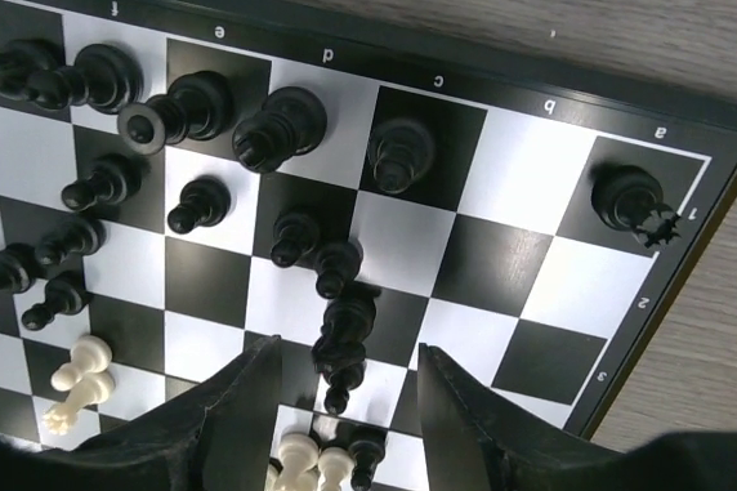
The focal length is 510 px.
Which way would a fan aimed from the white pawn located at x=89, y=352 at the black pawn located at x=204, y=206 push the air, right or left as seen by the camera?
Right
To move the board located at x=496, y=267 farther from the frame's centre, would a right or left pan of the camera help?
Left
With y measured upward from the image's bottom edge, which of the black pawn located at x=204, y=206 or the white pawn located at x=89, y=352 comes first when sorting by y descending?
The black pawn
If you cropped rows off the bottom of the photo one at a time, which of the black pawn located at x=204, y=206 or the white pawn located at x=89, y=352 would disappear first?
The white pawn
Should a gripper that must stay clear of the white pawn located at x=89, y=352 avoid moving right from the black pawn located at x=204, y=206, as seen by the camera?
No
